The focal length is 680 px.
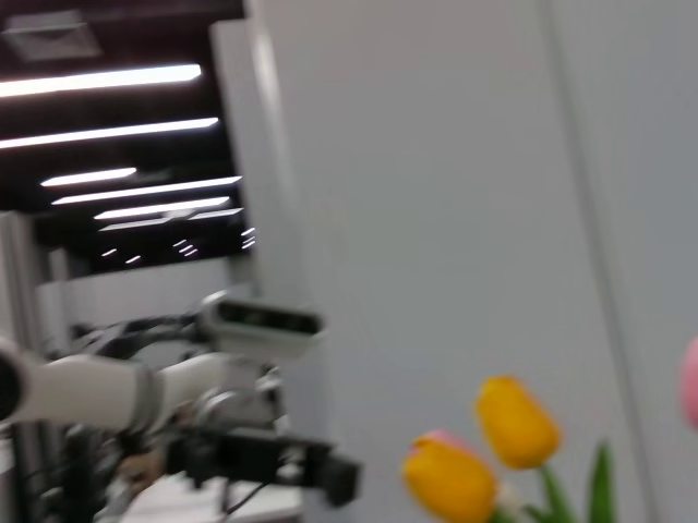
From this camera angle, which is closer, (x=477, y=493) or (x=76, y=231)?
(x=477, y=493)

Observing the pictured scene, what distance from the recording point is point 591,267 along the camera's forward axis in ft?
2.966

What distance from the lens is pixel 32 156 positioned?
251.68 inches

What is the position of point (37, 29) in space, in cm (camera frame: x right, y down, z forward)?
(-193.6, -149.0, 451.0)

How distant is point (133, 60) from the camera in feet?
16.898

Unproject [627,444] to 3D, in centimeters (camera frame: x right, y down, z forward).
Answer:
(38.9, 24.9, 89.8)

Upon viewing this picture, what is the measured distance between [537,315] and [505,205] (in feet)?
0.491

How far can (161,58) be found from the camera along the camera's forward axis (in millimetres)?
5157

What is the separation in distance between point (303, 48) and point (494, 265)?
0.370 m

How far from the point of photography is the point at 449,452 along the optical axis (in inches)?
11.97

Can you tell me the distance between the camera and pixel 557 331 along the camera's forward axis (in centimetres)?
89.0

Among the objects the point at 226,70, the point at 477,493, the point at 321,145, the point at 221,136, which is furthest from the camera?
the point at 221,136

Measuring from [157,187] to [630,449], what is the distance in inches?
246.81

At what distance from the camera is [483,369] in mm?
867

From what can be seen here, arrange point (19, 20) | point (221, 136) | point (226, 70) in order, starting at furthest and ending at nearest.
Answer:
point (221, 136) > point (19, 20) > point (226, 70)

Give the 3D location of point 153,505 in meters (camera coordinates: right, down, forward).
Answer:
(-0.461, 0.650, 1.770)

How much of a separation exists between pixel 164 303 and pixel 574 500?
20.508 feet

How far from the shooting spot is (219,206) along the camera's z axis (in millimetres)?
6824

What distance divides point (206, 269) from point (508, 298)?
6273 mm

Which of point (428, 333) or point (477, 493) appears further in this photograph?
point (428, 333)

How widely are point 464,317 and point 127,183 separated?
6.193m

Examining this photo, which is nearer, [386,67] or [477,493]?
[477,493]

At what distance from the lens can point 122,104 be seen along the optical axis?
19.139 ft
